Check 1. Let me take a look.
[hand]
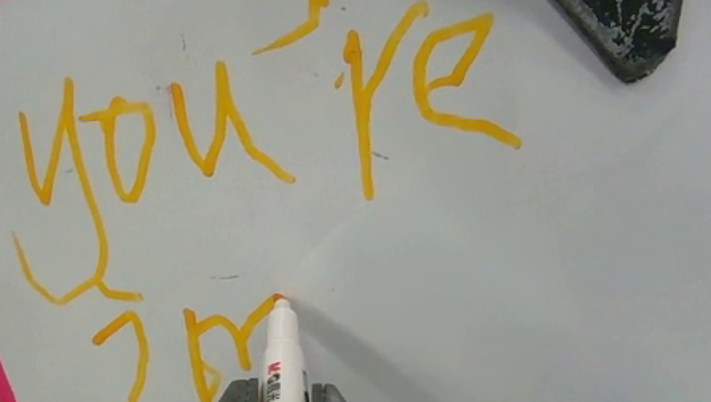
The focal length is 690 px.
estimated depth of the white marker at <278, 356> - 0.144 metres
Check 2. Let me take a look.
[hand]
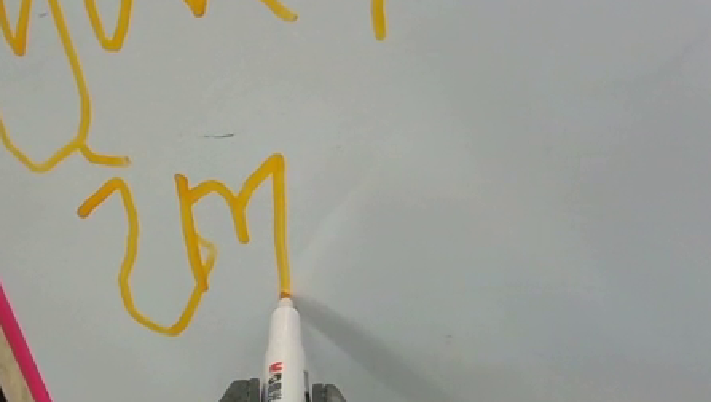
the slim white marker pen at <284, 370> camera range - 0.137 metres
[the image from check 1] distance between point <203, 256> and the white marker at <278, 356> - 0.048 metres
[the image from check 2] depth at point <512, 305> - 0.175 metres
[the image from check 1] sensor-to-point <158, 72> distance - 0.169 metres
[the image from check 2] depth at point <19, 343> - 0.200 metres
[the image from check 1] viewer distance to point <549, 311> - 0.178 metres
